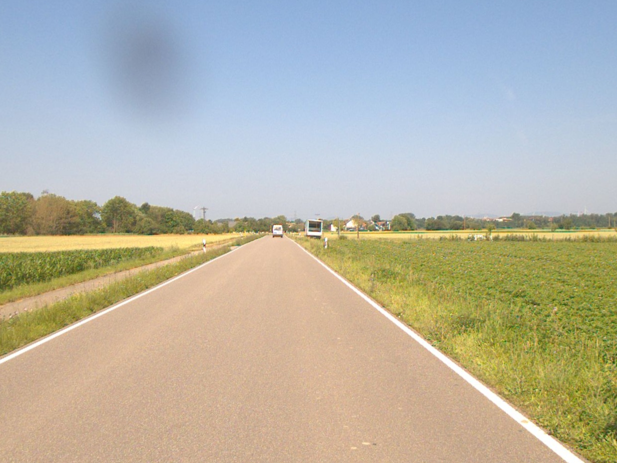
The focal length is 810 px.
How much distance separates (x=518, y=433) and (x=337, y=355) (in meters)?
3.78

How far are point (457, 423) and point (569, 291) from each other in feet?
52.0

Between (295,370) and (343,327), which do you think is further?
(343,327)

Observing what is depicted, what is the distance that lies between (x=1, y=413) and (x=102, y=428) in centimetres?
131

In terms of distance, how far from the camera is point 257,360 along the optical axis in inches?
371

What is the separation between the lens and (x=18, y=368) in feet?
31.6

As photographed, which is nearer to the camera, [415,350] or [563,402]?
[563,402]

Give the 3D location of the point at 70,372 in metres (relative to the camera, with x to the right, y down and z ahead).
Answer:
(-2.70, 1.52, 9.10)

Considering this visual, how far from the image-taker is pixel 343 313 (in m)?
14.7

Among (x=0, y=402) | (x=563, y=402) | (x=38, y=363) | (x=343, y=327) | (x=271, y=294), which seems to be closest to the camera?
(x=563, y=402)

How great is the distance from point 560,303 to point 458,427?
489 inches

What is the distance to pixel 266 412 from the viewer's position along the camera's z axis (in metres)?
6.84

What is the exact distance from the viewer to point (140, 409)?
709 cm

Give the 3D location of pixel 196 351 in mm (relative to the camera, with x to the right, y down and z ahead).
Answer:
(-1431, 1451, 10264)

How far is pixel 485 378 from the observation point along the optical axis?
8537 millimetres

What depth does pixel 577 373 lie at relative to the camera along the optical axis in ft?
25.2

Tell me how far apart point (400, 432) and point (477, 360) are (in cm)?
350

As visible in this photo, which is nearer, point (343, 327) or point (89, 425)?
point (89, 425)

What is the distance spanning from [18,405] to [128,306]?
10.0 m

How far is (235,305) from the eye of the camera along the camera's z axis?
1621 centimetres

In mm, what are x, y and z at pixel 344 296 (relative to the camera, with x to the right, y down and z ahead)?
(838, 1431, 18567)

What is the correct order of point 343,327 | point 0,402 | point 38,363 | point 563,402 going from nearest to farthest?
point 563,402 < point 0,402 < point 38,363 < point 343,327

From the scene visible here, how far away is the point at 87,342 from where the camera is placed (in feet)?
38.1
